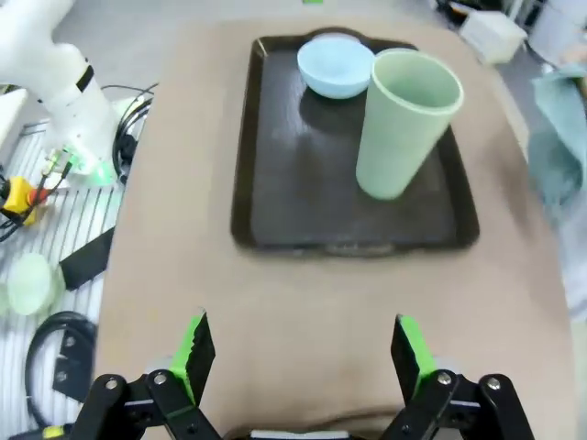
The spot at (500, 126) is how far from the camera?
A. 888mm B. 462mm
B

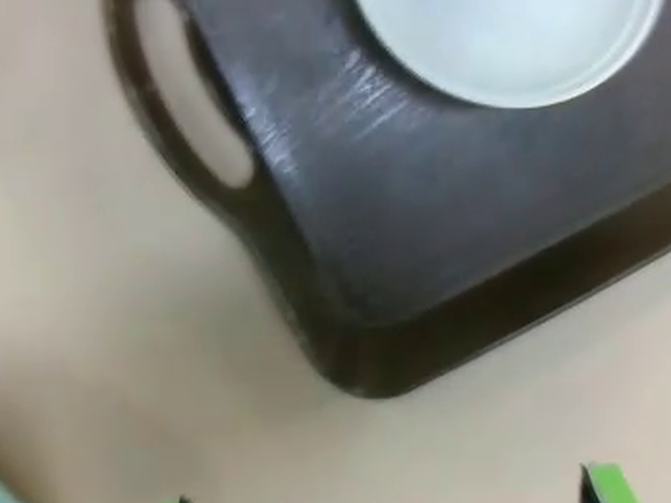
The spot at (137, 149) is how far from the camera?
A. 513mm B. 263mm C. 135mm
B

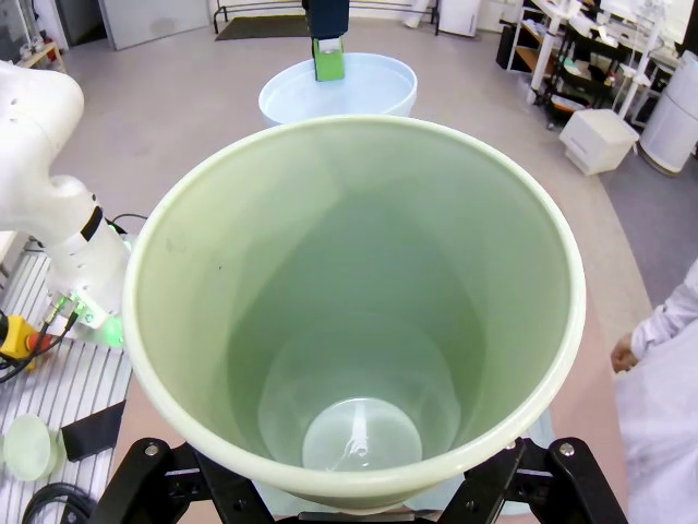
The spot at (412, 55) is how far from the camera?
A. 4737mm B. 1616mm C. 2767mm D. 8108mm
C

